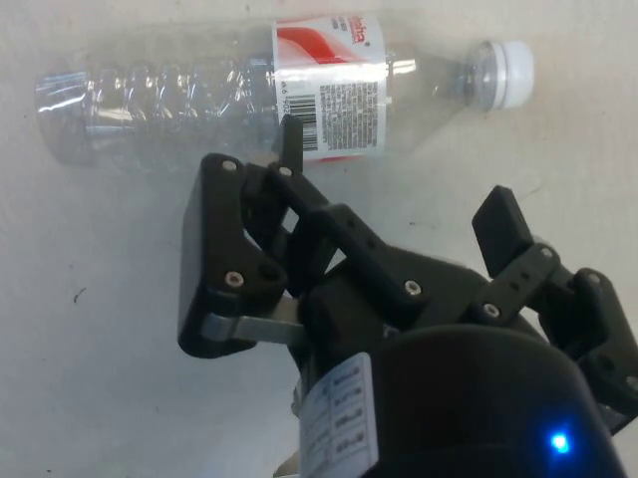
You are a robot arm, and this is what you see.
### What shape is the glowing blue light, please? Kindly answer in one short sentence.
The glowing blue light looks like a small round dot.

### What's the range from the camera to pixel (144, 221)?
Pixel (144, 221) appears at a camera distance of 37.4 cm.

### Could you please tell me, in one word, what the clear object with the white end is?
Bottle

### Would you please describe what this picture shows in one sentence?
A black robotic gripper with a glowing blue light is positioned next to a clear plastic bottle lying on its side on a pale surface.

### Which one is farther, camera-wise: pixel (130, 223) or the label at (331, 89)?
Looking at pixel (130, 223) and the label at (331, 89), the one further back is pixel (130, 223).

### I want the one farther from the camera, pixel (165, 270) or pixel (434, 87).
Of pixel (165, 270) and pixel (434, 87), the more distant from the viewpoint is pixel (165, 270).

